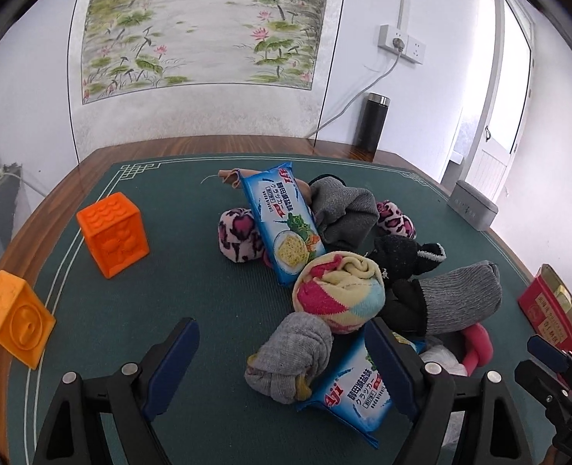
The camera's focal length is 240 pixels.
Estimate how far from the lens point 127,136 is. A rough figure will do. 508 millimetres
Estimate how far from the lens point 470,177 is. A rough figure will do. 834 millimetres
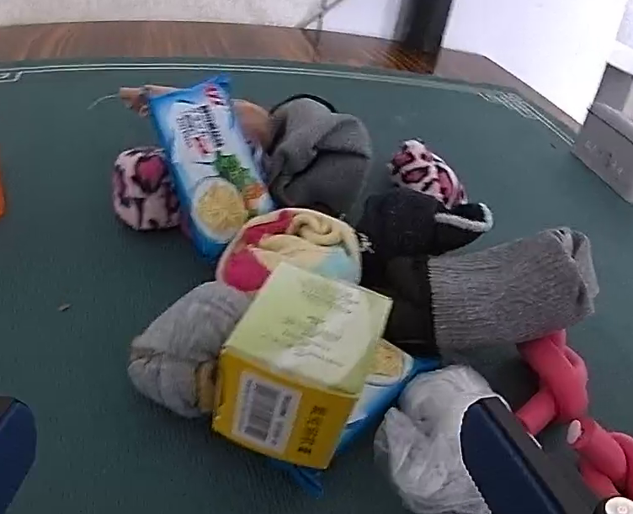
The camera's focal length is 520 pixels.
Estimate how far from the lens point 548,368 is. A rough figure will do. 233 millimetres
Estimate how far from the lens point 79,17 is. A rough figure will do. 619 millimetres
